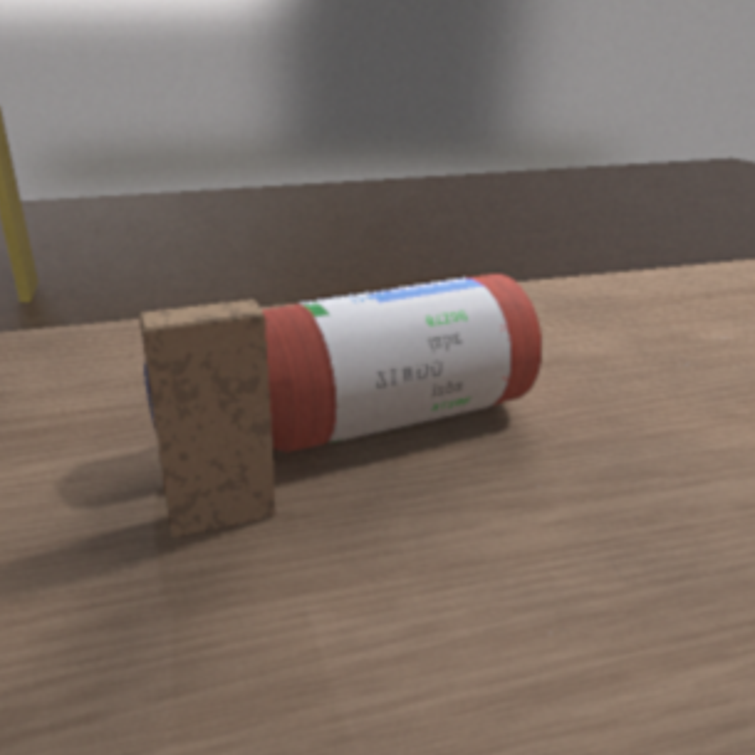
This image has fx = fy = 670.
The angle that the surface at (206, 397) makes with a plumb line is 0°.
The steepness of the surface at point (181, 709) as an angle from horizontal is 0°.
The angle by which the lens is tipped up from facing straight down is 64°.
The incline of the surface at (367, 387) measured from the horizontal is 81°.
